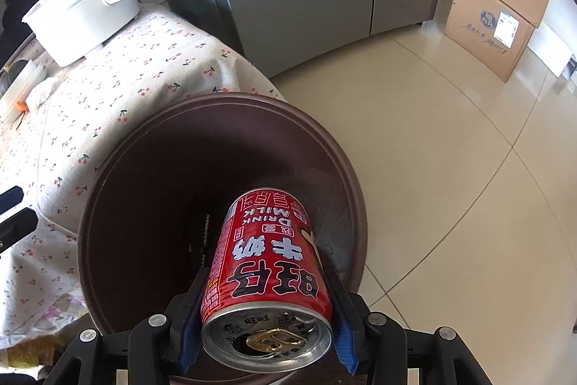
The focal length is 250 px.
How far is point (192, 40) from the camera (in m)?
0.23
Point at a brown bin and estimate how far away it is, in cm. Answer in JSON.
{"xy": [209, 148], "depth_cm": 26.8}
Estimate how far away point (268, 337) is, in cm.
8.5
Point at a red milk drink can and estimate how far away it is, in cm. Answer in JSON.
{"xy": [267, 310], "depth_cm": 7.6}
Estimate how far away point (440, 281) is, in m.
0.38
